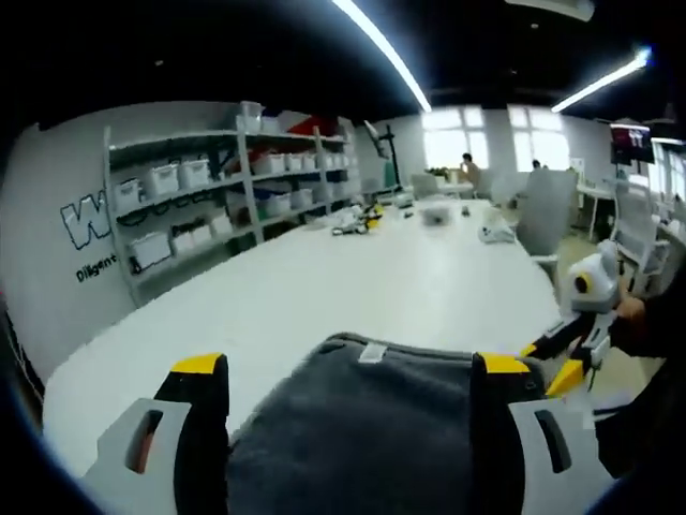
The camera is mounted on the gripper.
more distant of the surface at x=347, y=180 / the surface at x=154, y=271 ... the surface at x=347, y=180
the surface at x=288, y=236 z distance from camera ... 121cm
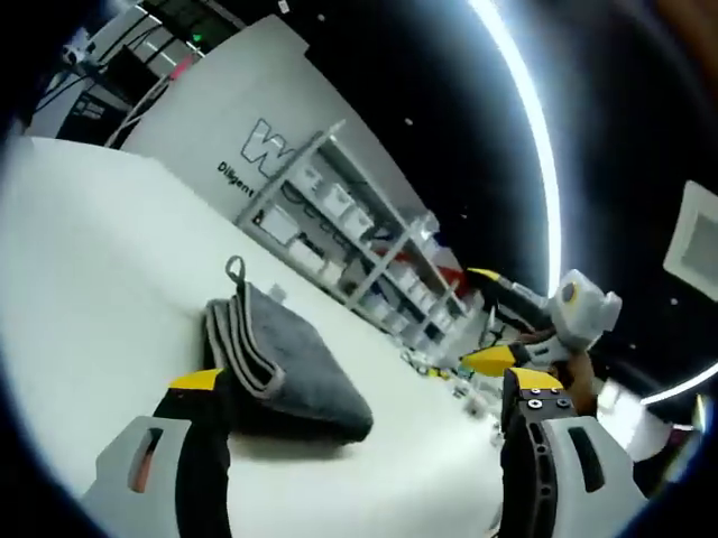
more distant of the surface at x=350, y=191 / the surface at x=445, y=104 ... the surface at x=350, y=191
the surface at x=461, y=458 z distance from camera ... 35cm
